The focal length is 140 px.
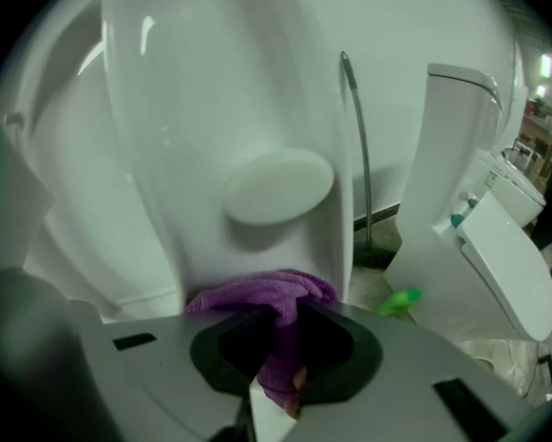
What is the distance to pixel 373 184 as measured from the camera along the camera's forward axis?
566 millimetres

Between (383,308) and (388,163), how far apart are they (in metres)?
0.593

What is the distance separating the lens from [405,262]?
0.352 metres

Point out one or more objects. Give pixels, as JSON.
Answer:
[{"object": "purple cloth", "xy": [260, 291]}]

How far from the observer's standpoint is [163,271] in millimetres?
135

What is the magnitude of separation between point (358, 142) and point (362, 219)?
0.410 metres

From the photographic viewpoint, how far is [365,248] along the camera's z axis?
0.570 metres

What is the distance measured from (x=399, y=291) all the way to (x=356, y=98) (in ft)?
2.256

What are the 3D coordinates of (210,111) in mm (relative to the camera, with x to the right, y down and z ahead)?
(-44, -72, 79)

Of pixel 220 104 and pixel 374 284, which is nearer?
pixel 220 104

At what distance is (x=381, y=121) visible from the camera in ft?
1.251

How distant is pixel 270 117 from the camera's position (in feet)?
0.281

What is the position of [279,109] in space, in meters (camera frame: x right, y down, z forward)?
(0.001, -0.074, 0.083)

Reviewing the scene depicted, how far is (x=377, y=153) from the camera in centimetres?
46.6

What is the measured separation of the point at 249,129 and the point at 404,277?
595mm

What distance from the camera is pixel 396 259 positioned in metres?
0.391

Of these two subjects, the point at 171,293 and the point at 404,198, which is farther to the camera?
the point at 404,198

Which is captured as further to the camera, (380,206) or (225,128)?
(380,206)
